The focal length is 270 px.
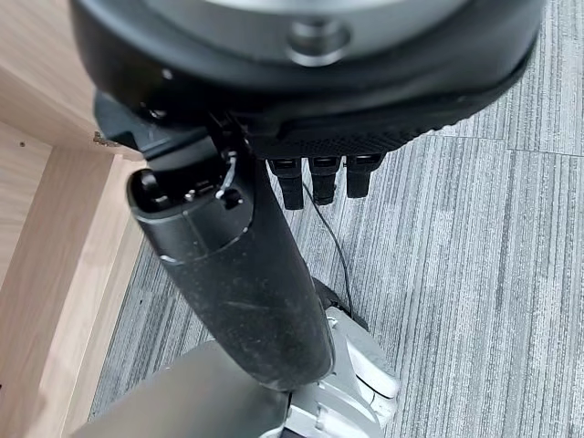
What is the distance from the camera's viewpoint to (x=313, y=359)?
14.0cm

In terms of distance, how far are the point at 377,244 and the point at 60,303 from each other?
2.384 ft

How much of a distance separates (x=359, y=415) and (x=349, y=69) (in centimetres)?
22.1

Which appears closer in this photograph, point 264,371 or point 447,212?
point 264,371

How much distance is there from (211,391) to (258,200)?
115 millimetres

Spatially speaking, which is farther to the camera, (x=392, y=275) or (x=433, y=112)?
(x=392, y=275)

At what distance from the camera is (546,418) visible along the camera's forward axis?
0.456m

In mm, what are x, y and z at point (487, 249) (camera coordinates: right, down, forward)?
(385, 44, 533)

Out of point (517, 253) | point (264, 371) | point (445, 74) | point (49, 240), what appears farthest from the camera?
point (49, 240)

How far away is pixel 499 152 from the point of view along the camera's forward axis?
0.568 metres

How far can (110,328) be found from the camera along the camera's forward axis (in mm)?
657

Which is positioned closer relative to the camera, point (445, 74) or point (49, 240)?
point (445, 74)

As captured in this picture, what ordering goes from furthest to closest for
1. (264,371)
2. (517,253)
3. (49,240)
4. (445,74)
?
(49,240) > (517,253) > (264,371) > (445,74)

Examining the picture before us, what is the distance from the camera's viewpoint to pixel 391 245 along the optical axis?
0.571 metres

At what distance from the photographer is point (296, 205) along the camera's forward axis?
0.148 meters

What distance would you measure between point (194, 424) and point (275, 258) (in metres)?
0.095

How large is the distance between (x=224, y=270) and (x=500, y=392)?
624mm

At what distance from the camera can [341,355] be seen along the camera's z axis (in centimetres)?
26.1

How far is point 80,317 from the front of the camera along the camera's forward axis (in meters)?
0.616

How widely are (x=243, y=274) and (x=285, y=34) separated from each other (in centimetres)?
6.3

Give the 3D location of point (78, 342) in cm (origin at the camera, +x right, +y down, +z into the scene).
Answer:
(-46.9, 25.6, 60.4)

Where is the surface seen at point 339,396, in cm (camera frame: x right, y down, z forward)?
(3.5, 12.1, 19.5)

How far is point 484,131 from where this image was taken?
1.918 ft
